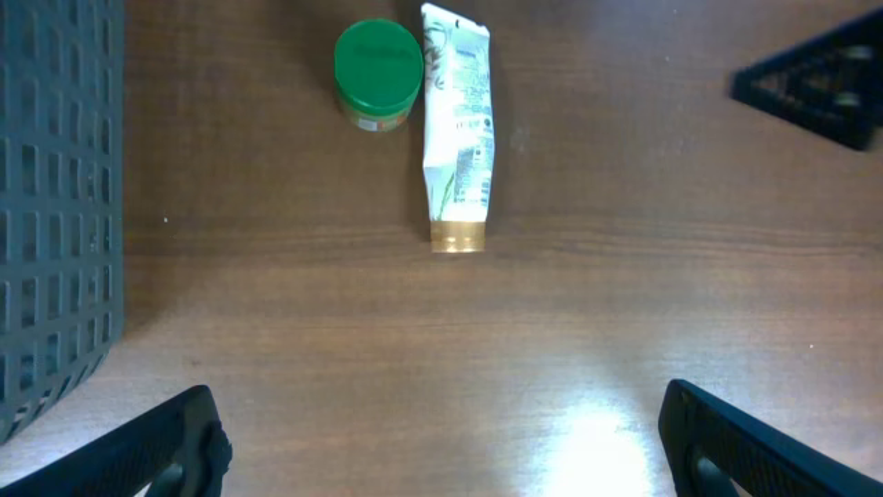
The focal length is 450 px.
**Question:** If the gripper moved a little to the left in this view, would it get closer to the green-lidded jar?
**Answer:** Yes

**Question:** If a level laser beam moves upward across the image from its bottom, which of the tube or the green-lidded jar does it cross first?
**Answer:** The tube

